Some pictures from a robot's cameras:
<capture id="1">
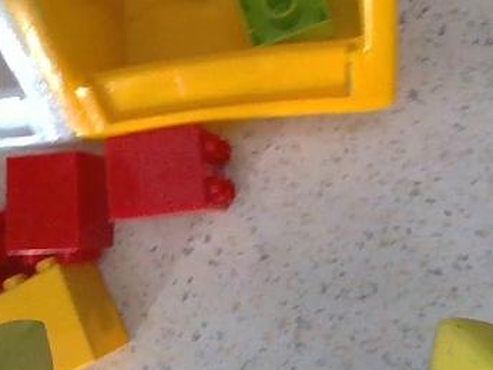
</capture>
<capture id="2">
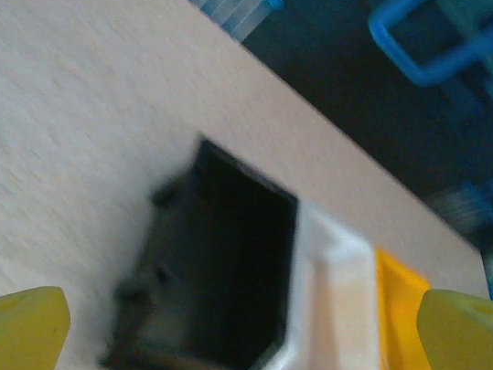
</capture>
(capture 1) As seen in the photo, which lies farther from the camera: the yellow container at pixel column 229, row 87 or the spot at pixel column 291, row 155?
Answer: spot at pixel column 291, row 155
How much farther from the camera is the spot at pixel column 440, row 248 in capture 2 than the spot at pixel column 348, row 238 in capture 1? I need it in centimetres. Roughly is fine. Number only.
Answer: 49
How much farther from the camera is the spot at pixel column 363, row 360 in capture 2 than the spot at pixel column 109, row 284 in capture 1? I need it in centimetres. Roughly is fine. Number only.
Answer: 10
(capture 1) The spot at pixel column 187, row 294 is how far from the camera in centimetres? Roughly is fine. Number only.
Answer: 23
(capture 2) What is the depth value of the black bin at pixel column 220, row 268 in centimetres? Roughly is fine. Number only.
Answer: 35
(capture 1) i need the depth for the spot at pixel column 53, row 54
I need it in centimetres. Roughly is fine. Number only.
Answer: 18
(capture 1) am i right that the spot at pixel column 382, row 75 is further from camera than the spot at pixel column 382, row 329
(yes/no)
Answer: no
